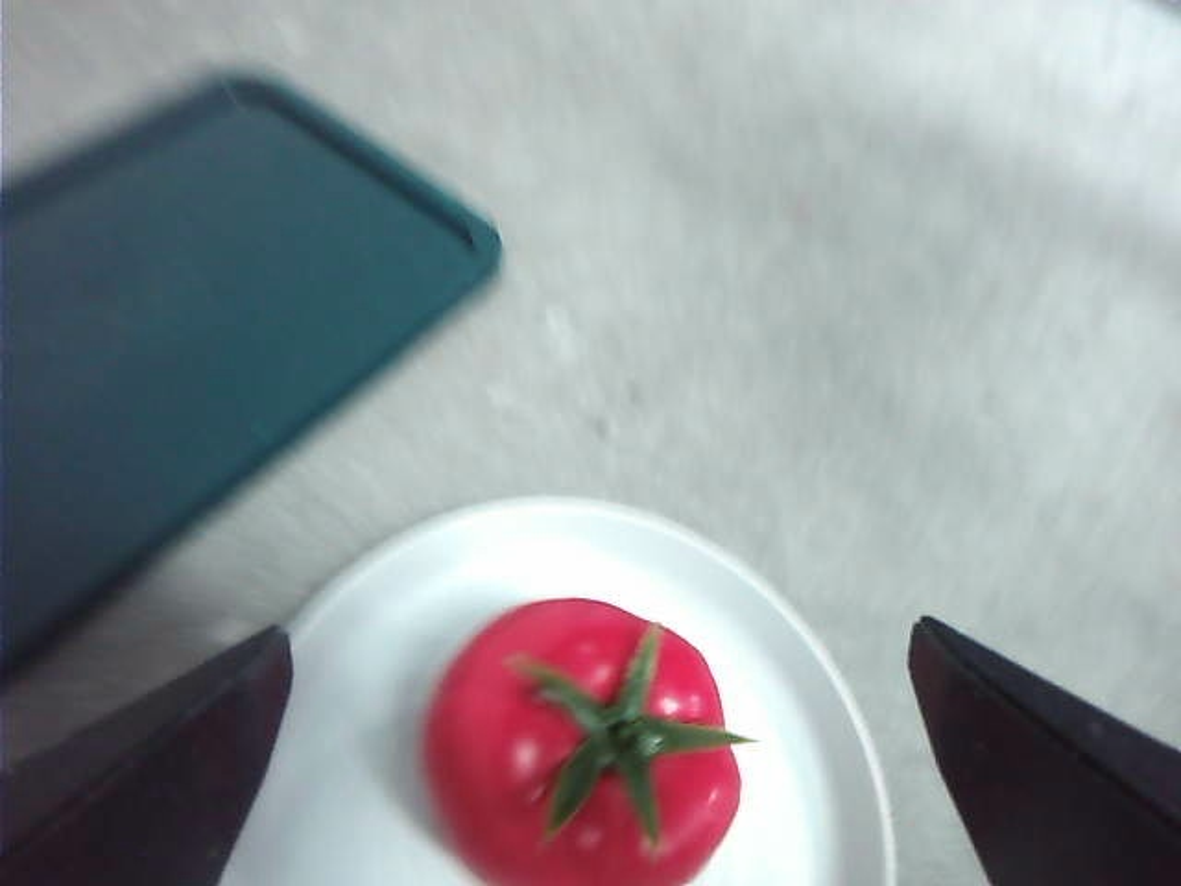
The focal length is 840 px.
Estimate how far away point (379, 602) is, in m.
0.26
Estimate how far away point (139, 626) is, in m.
0.25
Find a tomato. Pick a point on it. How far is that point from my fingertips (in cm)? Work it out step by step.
Where the fingertips would meet: pixel (611, 645), depth ≈ 12.3 cm
Tomato: pixel (572, 776), depth ≈ 19.2 cm
Ahead = object depth − fingertip depth = 19.2 − 12.3 = 6.9 cm
Right of the fingertips ≈ -0.8 cm
Down from the fingertips ≈ 4.6 cm
Straight-line distance = √(ahead² + right² + down²) = √(6.9² + (-0.8)² + 4.6²) = 8.3 cm
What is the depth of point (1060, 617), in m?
0.33
